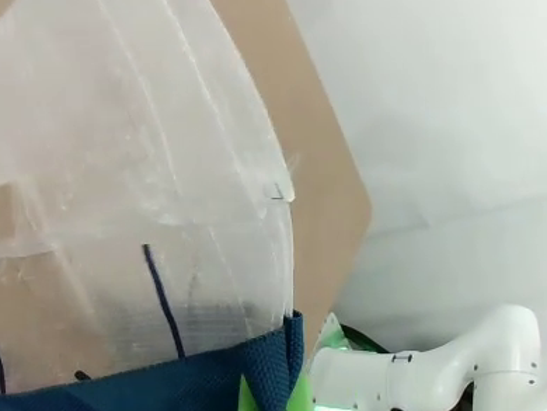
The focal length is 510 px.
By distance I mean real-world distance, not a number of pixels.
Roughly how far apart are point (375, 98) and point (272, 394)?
1080mm

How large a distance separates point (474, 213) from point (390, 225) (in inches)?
9.17

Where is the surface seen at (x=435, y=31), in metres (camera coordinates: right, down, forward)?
(0.332, -0.365, 0.979)

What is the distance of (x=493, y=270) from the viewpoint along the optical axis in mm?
1285

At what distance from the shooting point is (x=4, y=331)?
0.305 metres

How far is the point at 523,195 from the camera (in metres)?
1.118

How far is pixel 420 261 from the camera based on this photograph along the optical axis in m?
1.374

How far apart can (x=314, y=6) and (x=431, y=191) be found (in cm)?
52.6

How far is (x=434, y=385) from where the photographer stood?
0.707 metres

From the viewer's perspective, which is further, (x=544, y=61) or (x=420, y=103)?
(x=420, y=103)

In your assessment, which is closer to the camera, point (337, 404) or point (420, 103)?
point (337, 404)

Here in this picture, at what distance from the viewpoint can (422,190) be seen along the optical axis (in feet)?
4.038

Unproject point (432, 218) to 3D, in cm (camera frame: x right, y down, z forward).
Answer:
(41.0, 2.8, 127.0)

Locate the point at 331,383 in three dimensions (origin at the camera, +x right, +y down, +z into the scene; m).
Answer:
(0.098, 0.298, 0.814)

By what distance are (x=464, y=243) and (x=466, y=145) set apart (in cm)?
29.7

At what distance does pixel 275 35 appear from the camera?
70.3 centimetres

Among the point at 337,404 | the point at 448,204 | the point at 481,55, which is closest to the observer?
the point at 337,404

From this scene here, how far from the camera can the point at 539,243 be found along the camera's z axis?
46.15 inches

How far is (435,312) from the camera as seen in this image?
1.467 meters

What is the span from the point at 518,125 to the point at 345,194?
1.720 ft

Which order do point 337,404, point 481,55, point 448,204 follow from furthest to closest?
point 448,204 > point 481,55 > point 337,404

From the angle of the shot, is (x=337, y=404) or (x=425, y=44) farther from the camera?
(x=425, y=44)

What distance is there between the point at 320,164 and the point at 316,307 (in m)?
0.209
